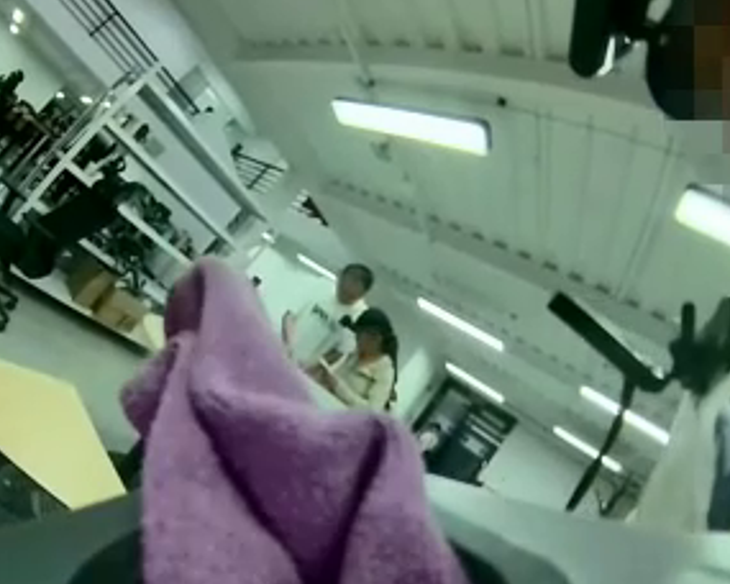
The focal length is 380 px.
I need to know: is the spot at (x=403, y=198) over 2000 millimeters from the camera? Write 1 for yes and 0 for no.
1
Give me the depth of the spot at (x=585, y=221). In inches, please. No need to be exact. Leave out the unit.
90
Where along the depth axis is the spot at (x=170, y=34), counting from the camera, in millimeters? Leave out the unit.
5769
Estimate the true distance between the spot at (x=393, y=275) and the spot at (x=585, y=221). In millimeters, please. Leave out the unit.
2699
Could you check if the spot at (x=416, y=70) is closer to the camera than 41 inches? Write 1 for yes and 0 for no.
0
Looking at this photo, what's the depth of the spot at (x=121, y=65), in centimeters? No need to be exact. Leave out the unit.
545
